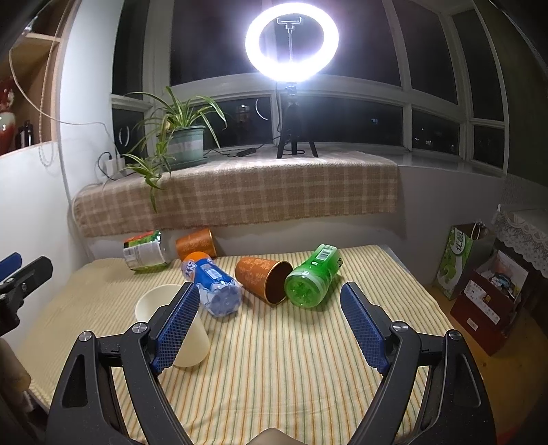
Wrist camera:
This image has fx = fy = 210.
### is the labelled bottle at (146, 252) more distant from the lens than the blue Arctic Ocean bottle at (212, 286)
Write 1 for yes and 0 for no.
1

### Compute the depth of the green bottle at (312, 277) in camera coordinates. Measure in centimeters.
approx. 29.2 cm

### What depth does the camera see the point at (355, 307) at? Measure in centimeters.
approx. 9.3 cm

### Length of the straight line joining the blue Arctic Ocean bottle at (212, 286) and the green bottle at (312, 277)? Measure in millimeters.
approx. 142 mm

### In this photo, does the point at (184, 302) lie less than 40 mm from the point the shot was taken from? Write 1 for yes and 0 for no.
0

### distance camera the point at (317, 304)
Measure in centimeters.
approx. 29.5 cm

